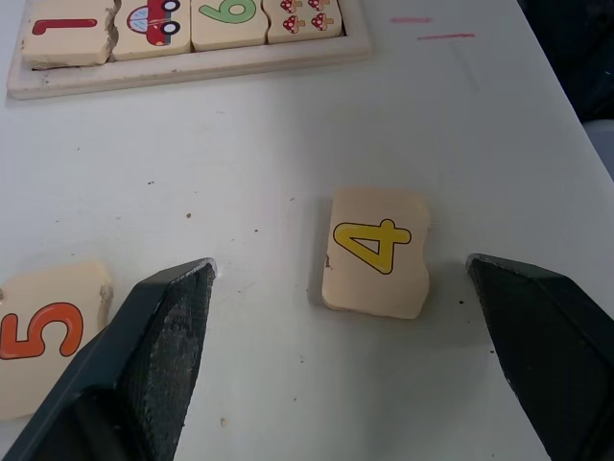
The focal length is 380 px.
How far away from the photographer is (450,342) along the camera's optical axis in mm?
96

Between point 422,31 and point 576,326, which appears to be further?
point 422,31

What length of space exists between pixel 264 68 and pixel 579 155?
4.28 inches

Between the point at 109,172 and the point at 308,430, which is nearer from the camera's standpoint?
the point at 308,430

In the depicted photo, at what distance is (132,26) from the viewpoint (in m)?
0.135

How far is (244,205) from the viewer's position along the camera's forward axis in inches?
4.45

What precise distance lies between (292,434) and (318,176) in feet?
0.232

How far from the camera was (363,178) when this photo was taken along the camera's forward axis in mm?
116

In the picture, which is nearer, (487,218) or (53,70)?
(487,218)

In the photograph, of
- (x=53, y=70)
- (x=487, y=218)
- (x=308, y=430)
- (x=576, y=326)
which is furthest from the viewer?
(x=53, y=70)

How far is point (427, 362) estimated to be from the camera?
9.4 cm

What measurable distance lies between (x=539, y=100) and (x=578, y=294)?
0.288 ft

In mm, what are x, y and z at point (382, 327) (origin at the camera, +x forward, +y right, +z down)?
(98, 19, 25)

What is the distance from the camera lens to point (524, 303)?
0.077 m

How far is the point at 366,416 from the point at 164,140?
0.331ft

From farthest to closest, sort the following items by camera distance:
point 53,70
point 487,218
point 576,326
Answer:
point 53,70
point 487,218
point 576,326

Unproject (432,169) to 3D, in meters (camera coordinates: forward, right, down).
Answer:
(0.117, 0.039, -0.019)

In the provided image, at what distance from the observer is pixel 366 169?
117 millimetres

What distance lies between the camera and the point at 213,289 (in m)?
0.102

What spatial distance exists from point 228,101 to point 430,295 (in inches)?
3.54

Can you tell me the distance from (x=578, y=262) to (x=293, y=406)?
87 mm

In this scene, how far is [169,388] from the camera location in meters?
0.069

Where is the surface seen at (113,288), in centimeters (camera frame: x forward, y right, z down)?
(10.2, -5.3, 1.6)
